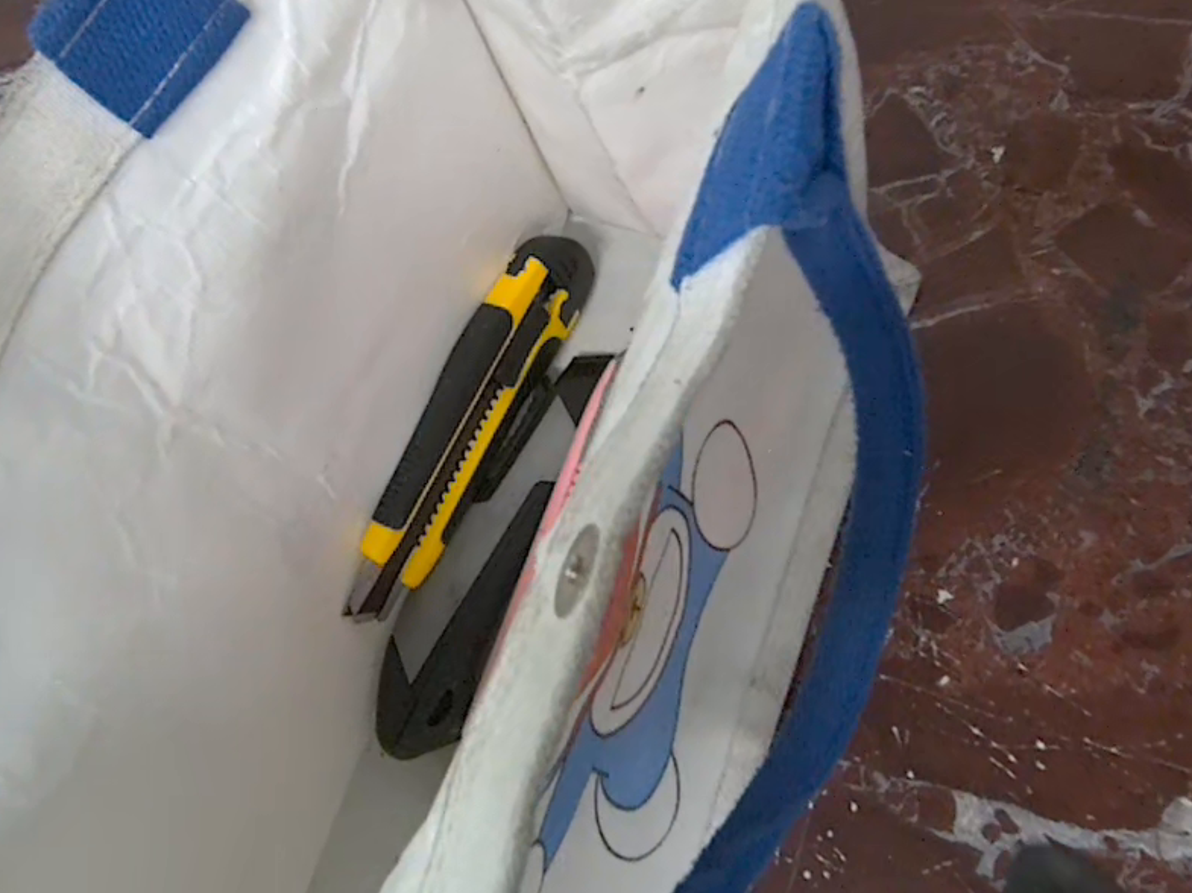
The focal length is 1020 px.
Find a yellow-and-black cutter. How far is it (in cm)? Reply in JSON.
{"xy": [523, 319], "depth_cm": 39.4}
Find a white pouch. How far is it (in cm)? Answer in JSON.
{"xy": [269, 870], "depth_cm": 32.8}
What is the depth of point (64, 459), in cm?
24.9
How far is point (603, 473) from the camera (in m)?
0.165
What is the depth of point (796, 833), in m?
0.323
